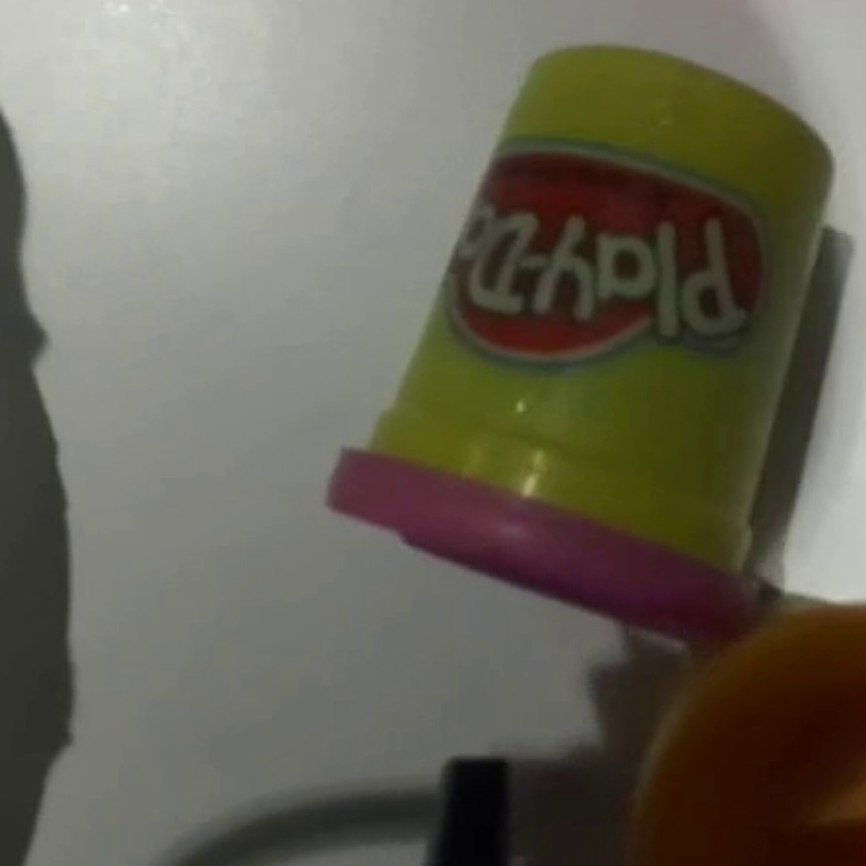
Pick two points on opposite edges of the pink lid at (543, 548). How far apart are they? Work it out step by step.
Actual span ≈ 4.8 cm
Edge pixels: (332, 475), (751, 621)
Apparent span = √((751 − 332)² + (621 − 475)²) = 444 px
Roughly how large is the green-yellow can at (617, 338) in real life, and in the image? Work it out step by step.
Actual span ≈ 5.6 cm
Edge pixels: (527, 585), (715, 73)
Apparent span = √((715 − 527)² + (585 − 73)²) = 545 px
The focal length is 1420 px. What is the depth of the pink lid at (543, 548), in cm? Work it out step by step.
Depth = focal length × actual span ÷ apparent span = 1420 × 4.8 ÷ 444 = 15.4 cm
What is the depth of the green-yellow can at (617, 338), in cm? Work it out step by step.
Depth = focal length × actual span ÷ apparent span = 1420 × 5.6 ÷ 545 = 14.6 cm
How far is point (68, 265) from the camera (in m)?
0.189
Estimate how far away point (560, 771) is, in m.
0.202
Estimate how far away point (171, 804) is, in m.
0.203
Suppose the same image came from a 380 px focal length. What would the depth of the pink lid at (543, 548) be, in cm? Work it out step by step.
Depth = focal length × actual span ÷ apparent span = 380 × 4.8 ÷ 444 = 4.1 cm
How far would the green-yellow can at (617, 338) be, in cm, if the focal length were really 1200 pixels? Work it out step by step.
Depth = focal length × actual span ÷ apparent span = 1200 × 5.6 ÷ 545 = 12.3 cm
